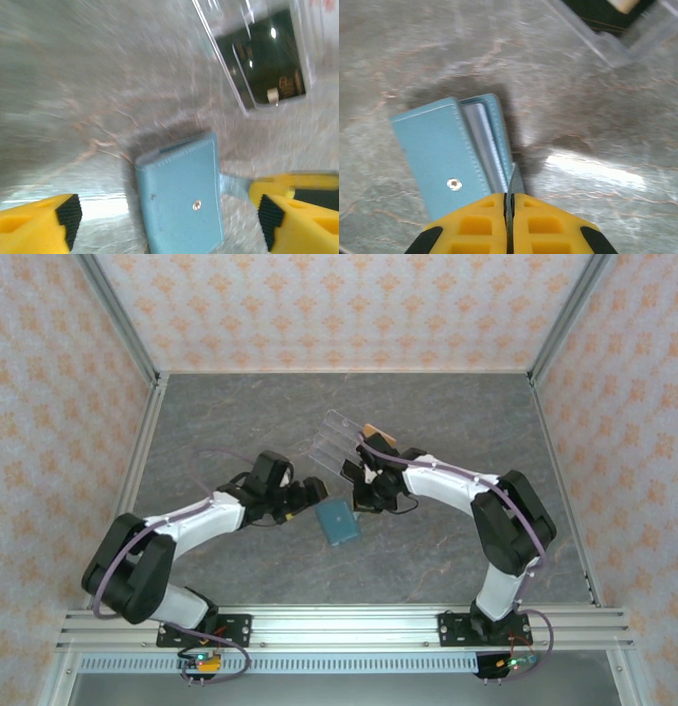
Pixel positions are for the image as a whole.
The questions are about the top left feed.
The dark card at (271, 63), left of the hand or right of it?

Right

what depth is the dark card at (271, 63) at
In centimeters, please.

17.4 cm

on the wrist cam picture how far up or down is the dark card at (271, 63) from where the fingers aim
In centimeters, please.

4.5 cm up

